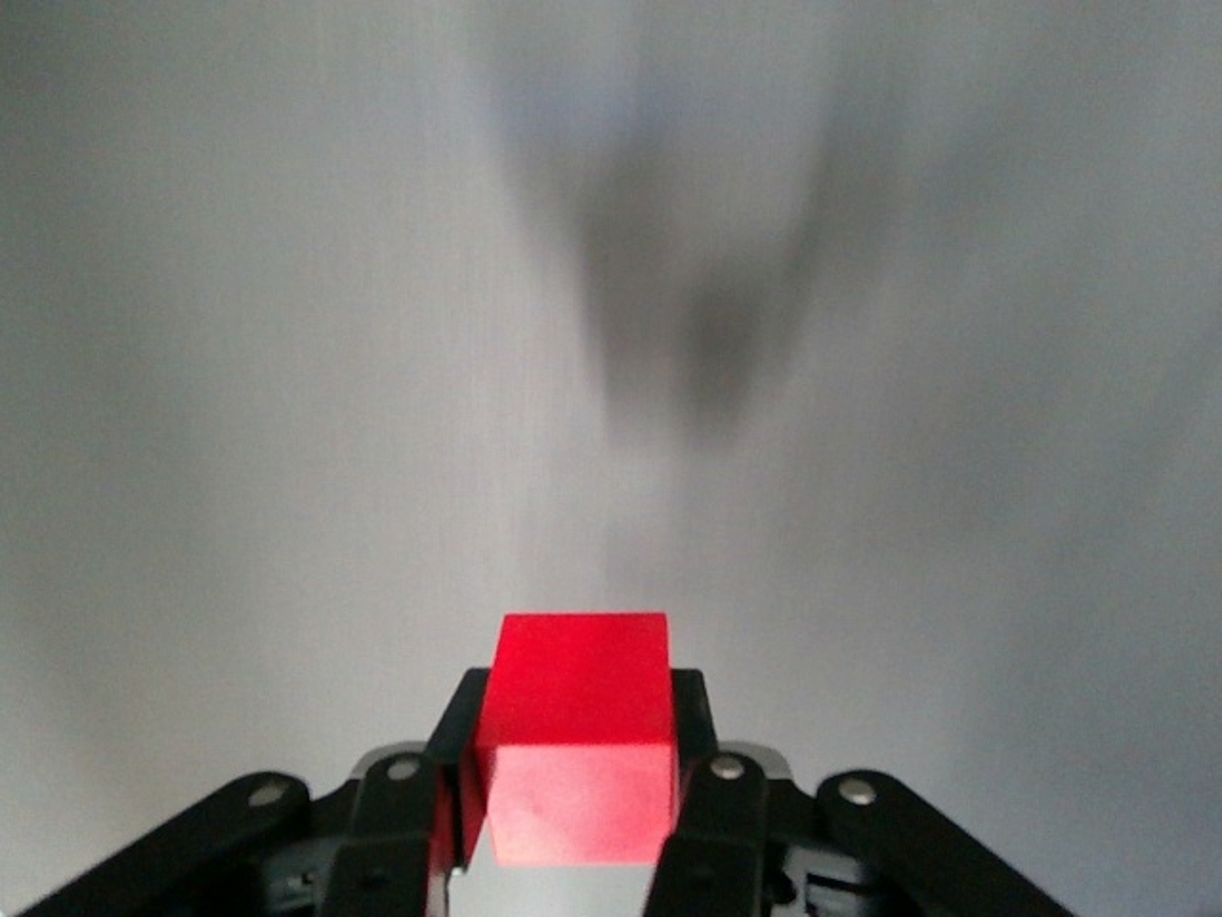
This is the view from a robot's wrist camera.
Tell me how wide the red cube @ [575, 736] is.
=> It measures about 33 millimeters.
